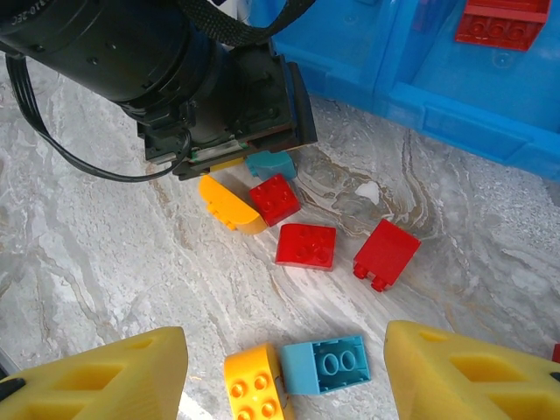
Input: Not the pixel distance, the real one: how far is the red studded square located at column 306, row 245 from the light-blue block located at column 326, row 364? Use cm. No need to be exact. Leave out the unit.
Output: 9
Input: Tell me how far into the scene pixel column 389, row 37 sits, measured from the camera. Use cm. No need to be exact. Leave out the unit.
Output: 24
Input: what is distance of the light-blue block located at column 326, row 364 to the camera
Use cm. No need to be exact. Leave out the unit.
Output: 23
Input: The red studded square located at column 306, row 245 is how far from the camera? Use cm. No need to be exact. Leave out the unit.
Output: 27
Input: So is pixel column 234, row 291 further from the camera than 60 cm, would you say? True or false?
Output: False.
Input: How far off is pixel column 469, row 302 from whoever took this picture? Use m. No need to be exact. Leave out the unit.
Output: 0.25
